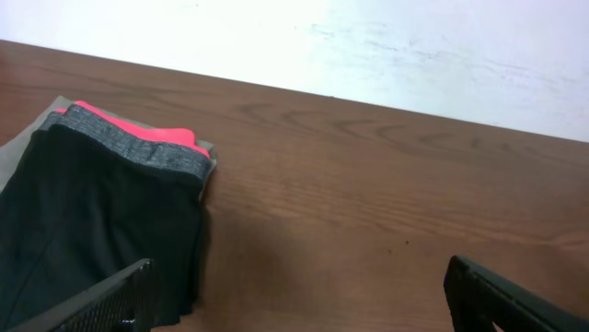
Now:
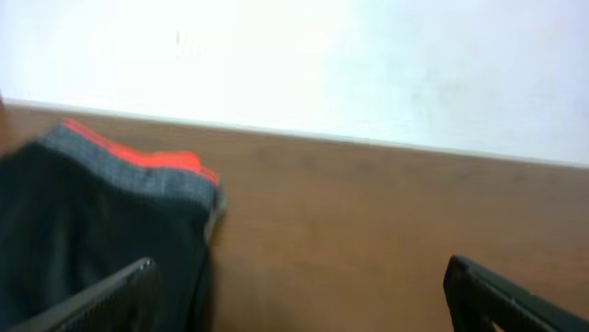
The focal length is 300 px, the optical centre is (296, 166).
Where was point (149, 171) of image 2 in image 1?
[153, 145]
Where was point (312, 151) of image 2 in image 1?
[295, 108]
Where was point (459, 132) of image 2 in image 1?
[433, 98]
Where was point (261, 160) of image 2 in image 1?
[248, 116]
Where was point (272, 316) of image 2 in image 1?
[248, 256]
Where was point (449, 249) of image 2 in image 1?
[393, 209]
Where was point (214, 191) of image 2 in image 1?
[207, 163]
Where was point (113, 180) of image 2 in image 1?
[125, 153]
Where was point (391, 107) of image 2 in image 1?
[373, 71]
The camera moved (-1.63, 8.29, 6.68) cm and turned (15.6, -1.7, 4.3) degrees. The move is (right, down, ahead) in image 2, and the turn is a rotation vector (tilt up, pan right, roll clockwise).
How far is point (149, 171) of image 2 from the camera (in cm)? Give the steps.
Match in image 1: (153, 145)
Lens distortion: small
With the camera's turn undone = (153, 145) rotated by (-15.6, 1.7, -4.3) degrees = (163, 238)
Shift in y = 238 - 171 = 67 px
Pixels from centre = 238 - 166 = 72 px
Depth = (focal length · move down - pixels from centre · move ahead) / shift = (300 · 8.29 - 72 · 6.68) / 67 = (2487 - 480.96) / 67 = 2006.04 / 67 = 29.9 cm
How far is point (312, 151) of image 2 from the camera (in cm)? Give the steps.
Match in image 1: (295, 108)
Lens distortion: small
With the camera's turn undone = (295, 108) rotated by (-15.6, 1.7, -4.3) degrees = (303, 190)
Shift in y = 190 - 151 = 39 px
Pixels from centre = 190 - 166 = 24 px
Depth = (focal length · move down - pixels from centre · move ahead) / shift = (300 · 8.29 - 24 · 6.68) / 39 = (2487 - 160.32) / 39 = 2326.68 / 39 = 59.7 cm
